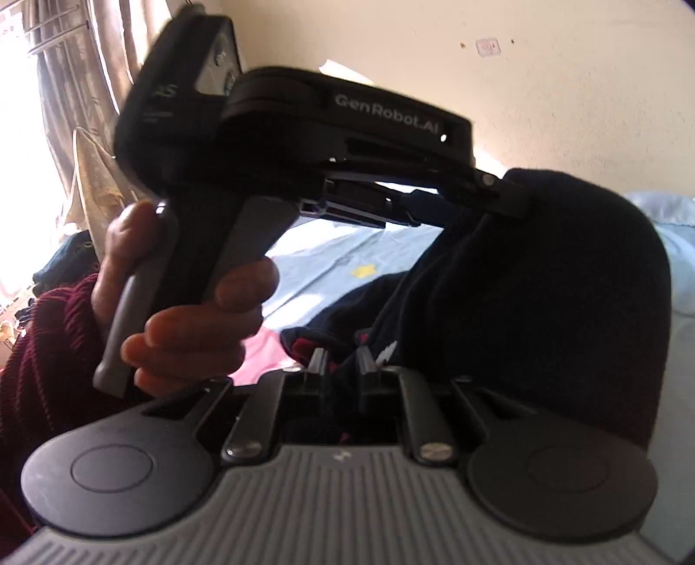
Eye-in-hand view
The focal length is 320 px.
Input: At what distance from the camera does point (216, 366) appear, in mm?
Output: 126
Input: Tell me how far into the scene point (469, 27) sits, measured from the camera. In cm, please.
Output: 32.5
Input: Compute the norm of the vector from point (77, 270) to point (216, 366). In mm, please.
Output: 667
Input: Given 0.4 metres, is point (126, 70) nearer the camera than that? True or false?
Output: False.
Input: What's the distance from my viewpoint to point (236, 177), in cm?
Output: 10.6
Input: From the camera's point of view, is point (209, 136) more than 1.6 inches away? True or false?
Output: True.
